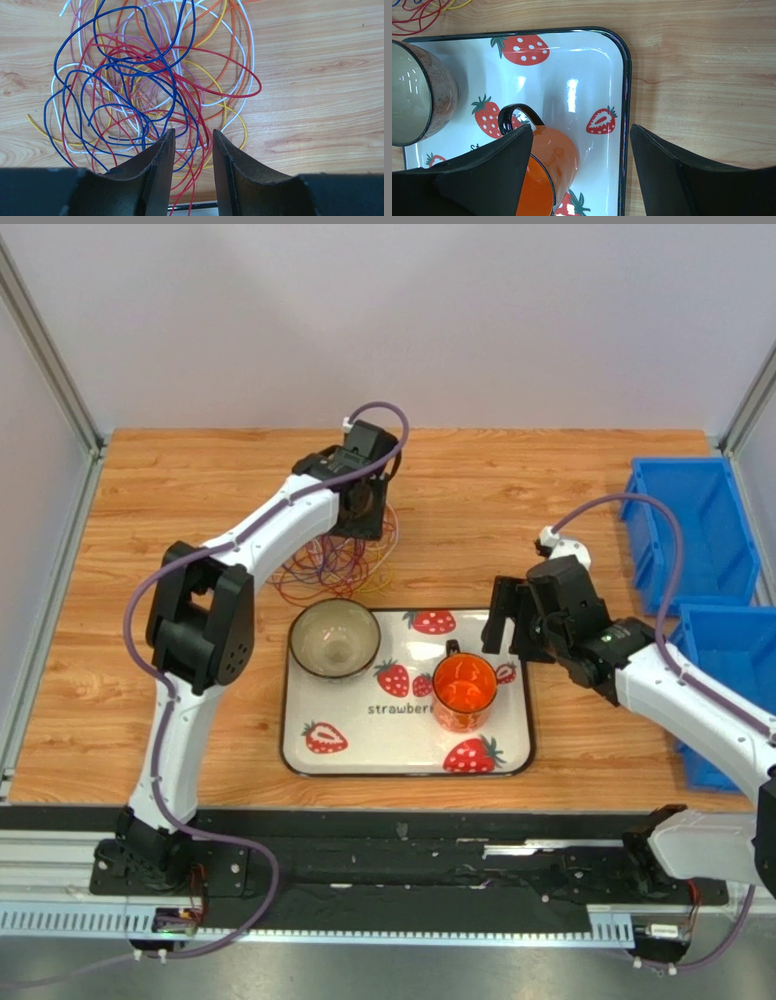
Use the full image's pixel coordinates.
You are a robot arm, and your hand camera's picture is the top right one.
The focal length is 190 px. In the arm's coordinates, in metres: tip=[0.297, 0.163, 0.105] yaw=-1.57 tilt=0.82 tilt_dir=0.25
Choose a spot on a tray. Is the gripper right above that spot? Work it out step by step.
Tray: pixel (572, 67)
Where the gripper would land: (600, 114)
Offset right in the picture ≈ -0.033 m
Offset up in the picture ≈ 0.057 m
Picture right, in the arm's axes = (cos(yaw), sin(yaw)) = (cos(-1.57), sin(-1.57)) = (0.001, -1.000)
Picture up, in the arm's axes = (-sin(yaw), cos(yaw)) = (1.000, 0.001)
Move = offset right × picture right + offset up × picture up = -0.033 × (0.001, -1.000) + 0.057 × (1.000, 0.001) = (0.057, 0.033) m
Goal = tip + move = (0.297, 0.163) + (0.057, 0.033) = (0.354, 0.196) m
Length of the move = √(0.057² + 0.033²) = 0.066 m
Lined up (within 0.02 m)? 0.066 ≥ 0.02, so no
